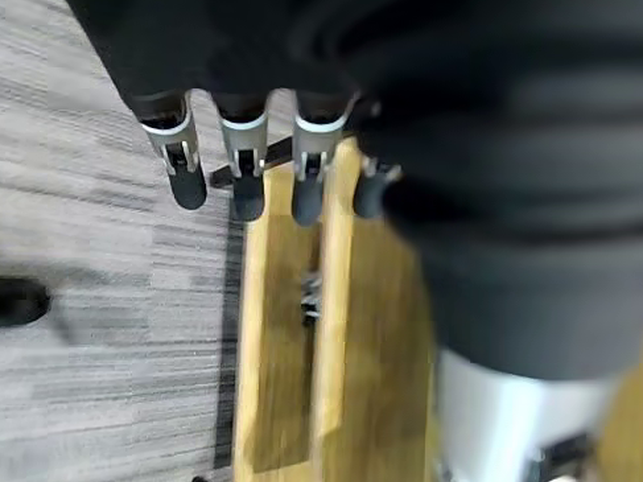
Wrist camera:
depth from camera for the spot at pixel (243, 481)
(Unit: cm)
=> 60.7
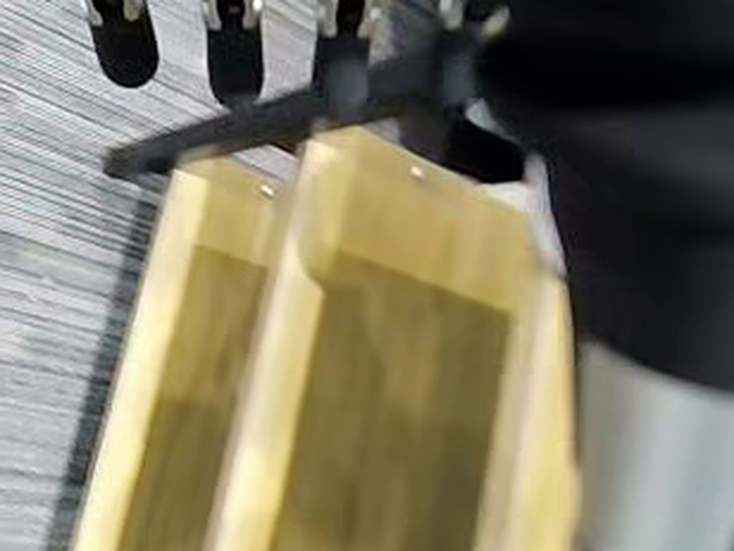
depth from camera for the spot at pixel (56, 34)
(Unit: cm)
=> 62.0
